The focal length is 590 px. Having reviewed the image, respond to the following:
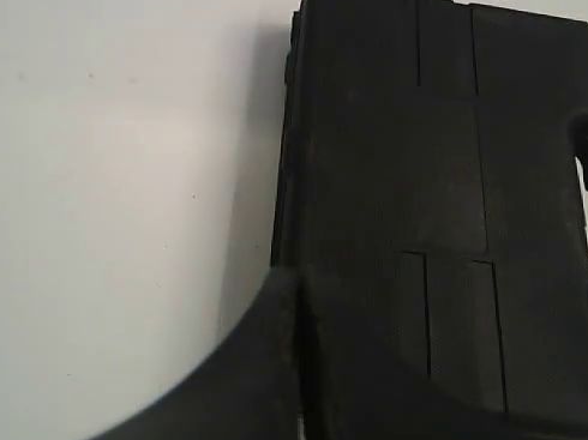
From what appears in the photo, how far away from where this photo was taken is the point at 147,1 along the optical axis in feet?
1.372

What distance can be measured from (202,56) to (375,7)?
4.88 inches

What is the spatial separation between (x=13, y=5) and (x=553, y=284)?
0.386 m

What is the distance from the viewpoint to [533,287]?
0.322 meters

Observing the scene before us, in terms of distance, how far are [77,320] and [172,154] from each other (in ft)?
0.378

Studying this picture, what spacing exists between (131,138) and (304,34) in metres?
0.129

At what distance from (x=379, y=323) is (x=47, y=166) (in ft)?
0.723

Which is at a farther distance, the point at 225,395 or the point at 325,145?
the point at 325,145

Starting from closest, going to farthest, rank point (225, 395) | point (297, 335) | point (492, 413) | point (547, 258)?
point (225, 395) → point (297, 335) → point (492, 413) → point (547, 258)

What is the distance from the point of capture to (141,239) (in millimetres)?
355

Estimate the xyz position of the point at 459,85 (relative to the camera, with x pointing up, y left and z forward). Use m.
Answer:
(0.084, -0.103, 0.365)

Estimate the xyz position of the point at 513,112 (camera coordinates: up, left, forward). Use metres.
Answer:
(0.067, -0.136, 0.364)

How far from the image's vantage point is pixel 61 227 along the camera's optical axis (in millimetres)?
350

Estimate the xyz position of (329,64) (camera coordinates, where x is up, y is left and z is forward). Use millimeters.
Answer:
(95, -22, 355)

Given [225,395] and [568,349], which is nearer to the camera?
[225,395]

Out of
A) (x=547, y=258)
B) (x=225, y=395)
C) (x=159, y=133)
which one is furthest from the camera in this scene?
(x=159, y=133)

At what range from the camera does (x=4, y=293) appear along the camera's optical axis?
0.332m

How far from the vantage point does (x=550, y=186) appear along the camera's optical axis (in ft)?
1.141

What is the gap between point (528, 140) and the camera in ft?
1.173

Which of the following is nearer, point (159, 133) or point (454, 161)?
point (454, 161)

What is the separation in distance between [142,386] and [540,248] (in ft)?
0.756

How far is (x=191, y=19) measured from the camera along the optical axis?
1.374 ft

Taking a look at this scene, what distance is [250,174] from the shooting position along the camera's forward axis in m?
0.383
